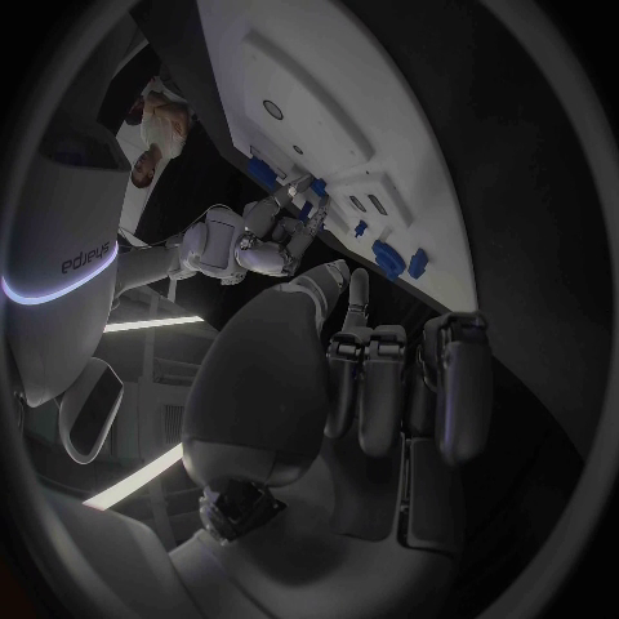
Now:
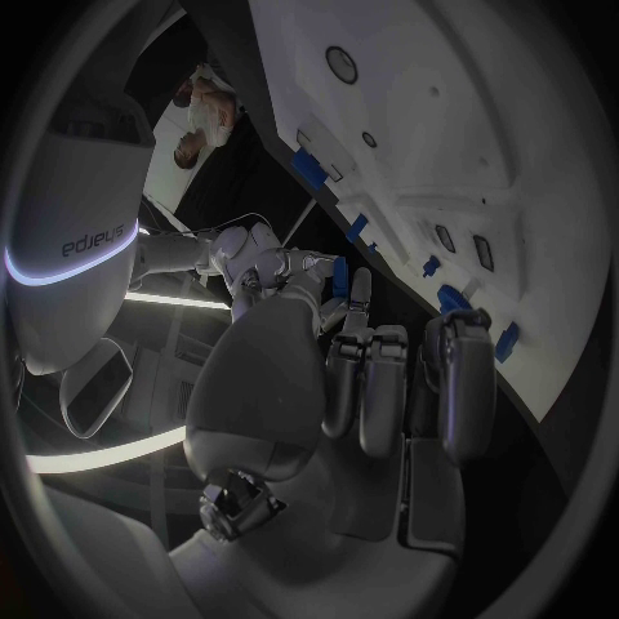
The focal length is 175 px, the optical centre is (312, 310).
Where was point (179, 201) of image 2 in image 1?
[138, 220]
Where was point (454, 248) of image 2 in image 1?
[364, 208]
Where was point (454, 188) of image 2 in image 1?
[352, 170]
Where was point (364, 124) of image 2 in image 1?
[293, 141]
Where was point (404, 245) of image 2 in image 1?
[342, 218]
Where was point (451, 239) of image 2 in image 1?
[360, 202]
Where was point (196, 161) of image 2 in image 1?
[152, 178]
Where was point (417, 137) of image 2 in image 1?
[321, 146]
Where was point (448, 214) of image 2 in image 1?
[351, 187]
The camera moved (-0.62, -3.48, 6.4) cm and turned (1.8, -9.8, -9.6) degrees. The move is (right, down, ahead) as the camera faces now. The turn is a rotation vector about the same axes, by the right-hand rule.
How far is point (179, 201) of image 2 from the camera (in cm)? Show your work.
Match in image 1: (138, 220)
Lens distortion: too large to triangulate
Depth: about 123.2 cm
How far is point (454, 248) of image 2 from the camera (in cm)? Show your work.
Match in image 1: (364, 208)
Lens distortion: too large to triangulate
Depth: about 10.4 cm
